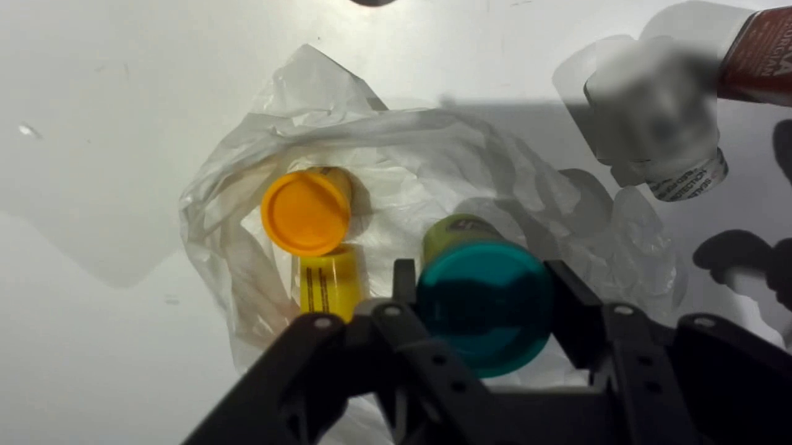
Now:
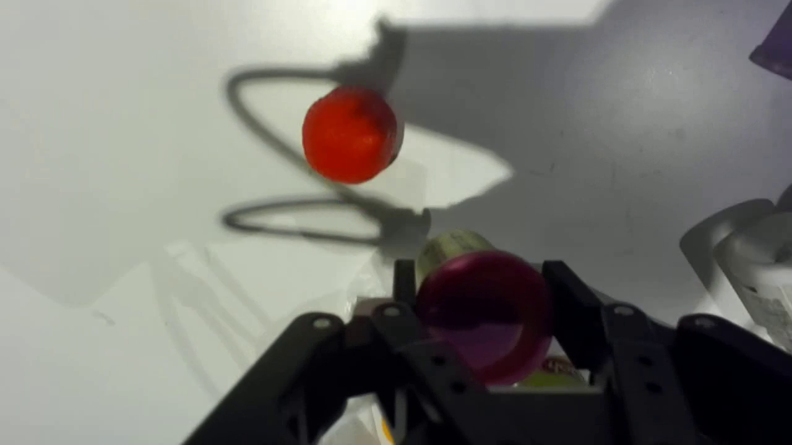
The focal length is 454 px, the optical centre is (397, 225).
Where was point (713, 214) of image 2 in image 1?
[580, 50]
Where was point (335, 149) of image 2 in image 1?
out of view
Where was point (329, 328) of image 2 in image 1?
on the gripper
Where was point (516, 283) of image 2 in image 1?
moved
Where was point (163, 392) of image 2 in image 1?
[85, 221]
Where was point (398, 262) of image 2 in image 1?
on the gripper
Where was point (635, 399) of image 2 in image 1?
on the gripper
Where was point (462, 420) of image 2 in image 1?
on the gripper
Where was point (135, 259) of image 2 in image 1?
[61, 76]
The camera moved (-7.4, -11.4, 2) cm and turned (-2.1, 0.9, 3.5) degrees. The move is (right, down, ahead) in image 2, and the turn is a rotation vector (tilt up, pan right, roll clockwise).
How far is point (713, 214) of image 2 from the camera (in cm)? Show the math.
In image 1: (580, 50)
Lens distortion: small
Without the rotation = (580, 50) rotated by (2.1, -0.9, -3.5) degrees = (563, 21)
Disparity in y = 21 - 214 = -193 px
Pixels from centre = 21 - 225 = -204 px
Depth = (focal length * move down - pixels from centre * move ahead) / disparity = (454 * (-11.4) - (-204) * 2) / (-193) = (-5175.6 - (-408)) / (-193) = -4767.6 / (-193) = 24.7 cm
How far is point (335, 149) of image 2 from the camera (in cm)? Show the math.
In image 1: out of view, so can't triangulate
Depth ≈ 19.6 cm
